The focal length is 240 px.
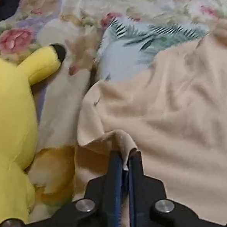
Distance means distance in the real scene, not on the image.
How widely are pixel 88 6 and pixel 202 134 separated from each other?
0.761 meters

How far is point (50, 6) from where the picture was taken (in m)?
0.738

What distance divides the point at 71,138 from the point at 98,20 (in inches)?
17.82

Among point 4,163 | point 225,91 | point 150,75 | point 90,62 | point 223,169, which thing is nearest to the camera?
point 223,169

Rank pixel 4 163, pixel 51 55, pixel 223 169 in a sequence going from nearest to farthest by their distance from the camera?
1. pixel 223 169
2. pixel 4 163
3. pixel 51 55

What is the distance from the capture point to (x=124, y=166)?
0.350 feet

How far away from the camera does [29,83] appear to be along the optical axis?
0.441 m

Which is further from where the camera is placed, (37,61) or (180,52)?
(37,61)

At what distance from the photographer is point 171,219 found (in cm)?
6.8

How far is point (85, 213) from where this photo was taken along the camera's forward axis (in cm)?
7.5

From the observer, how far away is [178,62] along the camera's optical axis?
212 mm

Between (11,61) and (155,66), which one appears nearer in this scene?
(155,66)

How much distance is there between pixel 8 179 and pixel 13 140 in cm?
6.4

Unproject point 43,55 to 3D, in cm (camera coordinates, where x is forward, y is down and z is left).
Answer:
(46.9, -11.7, 14.6)

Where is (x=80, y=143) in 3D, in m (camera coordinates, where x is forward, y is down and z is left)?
(0.153, 0.020, 0.021)

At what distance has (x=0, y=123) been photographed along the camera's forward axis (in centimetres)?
33.1

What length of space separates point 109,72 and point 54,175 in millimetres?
260

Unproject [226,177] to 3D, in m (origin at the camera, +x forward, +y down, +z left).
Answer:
(0.147, 0.045, -0.076)

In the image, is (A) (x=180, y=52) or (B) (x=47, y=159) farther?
(B) (x=47, y=159)

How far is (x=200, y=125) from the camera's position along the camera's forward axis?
0.562 feet

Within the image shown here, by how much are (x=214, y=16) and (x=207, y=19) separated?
63mm

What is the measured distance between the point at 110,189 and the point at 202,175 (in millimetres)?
88

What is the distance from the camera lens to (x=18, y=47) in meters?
0.549
